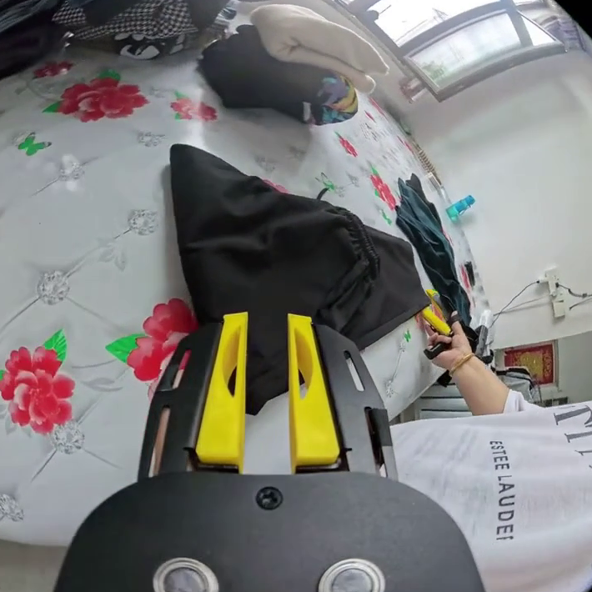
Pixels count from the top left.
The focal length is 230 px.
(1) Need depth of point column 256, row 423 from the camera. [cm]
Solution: 25.5 centimetres
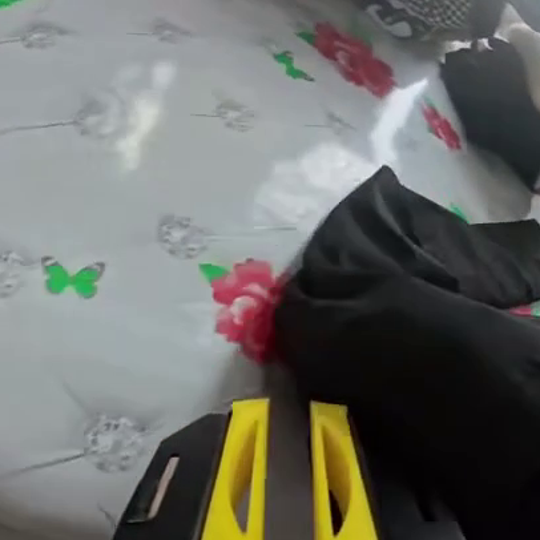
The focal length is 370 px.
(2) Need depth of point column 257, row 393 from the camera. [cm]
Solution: 24.6 centimetres
